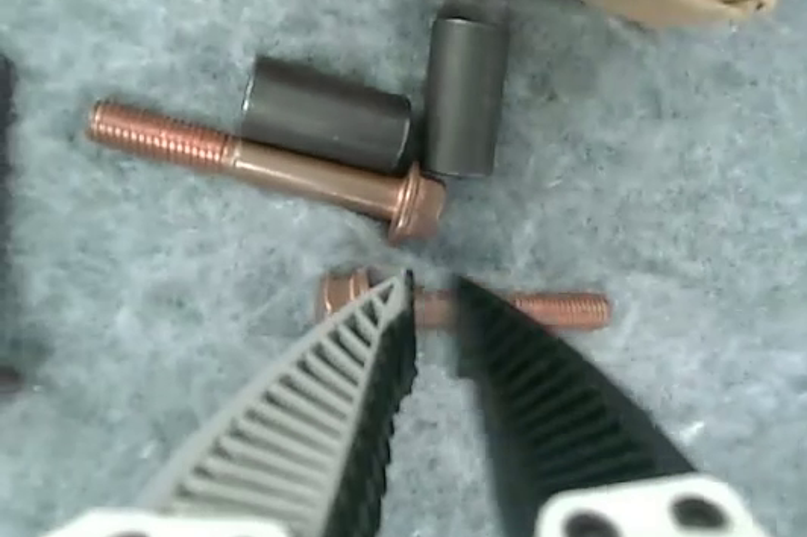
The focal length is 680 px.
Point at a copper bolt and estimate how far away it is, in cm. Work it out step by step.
Pixel: (410, 200)
Endpoints: (91, 138), (440, 210)
Apparent span = sqrt((440 - 91)**2 + (210 - 138)**2) = 356 px
Real span ~ 7.3 cm
Distance from the camera = focal length * real span / apparent span = 680 * 7.3 / 356 = 13.9 cm
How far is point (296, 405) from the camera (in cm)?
9.5
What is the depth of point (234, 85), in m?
0.147
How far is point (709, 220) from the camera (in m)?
0.169
